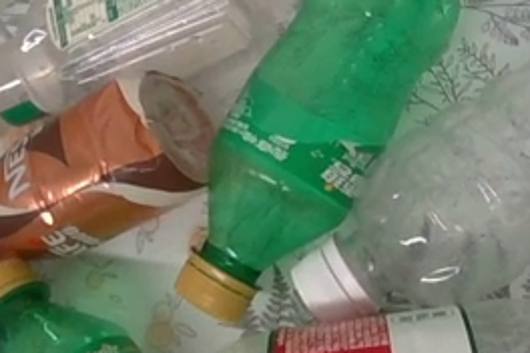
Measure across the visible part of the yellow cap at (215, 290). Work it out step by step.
Actual span ≈ 3.0 cm
Edges: (180, 270), (248, 310)
Span in the image = √((248 - 180)² + (310 - 270)²) = 79 px
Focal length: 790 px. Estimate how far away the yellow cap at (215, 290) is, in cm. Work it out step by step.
Depth = focal length × actual span / span in the image = 790 × 3.0 / 79 = 30.0 cm
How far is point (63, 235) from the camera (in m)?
0.330
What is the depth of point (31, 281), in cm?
33.5
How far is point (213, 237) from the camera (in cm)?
30.8
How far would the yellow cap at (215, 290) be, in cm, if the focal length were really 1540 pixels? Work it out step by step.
Depth = focal length × actual span / span in the image = 1540 × 3.0 / 79 = 58.5 cm
